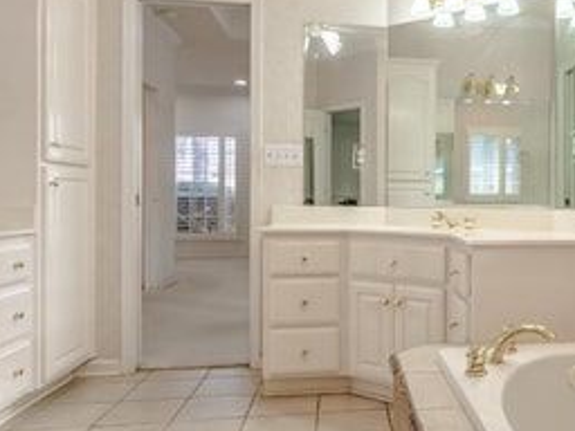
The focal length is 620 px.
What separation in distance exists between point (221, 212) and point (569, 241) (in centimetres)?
719

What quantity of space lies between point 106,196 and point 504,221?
2.09m

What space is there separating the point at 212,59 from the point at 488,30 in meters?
4.94

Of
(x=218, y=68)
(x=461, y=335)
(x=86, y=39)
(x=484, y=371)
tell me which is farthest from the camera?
(x=218, y=68)

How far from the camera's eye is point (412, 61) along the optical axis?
10.9ft

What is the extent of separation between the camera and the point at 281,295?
9.82ft

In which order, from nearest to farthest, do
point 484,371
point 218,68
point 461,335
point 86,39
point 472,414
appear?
point 472,414 < point 484,371 < point 461,335 < point 86,39 < point 218,68

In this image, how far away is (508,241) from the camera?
7.09 feet

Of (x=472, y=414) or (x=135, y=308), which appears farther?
(x=135, y=308)

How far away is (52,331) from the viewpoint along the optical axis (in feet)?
10.3

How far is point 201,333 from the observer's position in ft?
15.0

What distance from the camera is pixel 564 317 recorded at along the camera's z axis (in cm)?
208

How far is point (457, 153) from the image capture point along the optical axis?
10.2ft

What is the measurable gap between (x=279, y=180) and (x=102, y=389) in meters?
1.36

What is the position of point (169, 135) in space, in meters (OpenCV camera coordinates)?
(-1.13, -0.83, 7.10)

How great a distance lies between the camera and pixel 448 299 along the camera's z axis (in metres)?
2.50

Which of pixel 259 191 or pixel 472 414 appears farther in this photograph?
pixel 259 191

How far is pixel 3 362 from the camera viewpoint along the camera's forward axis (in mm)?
2751

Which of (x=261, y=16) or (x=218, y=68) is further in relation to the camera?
(x=218, y=68)

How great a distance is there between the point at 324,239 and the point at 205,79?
543 centimetres

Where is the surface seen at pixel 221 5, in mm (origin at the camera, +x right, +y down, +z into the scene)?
(-315, -1148, 3661)

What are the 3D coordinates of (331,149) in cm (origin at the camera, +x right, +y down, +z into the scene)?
(27, -36, 348)

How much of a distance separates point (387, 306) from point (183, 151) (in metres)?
6.70
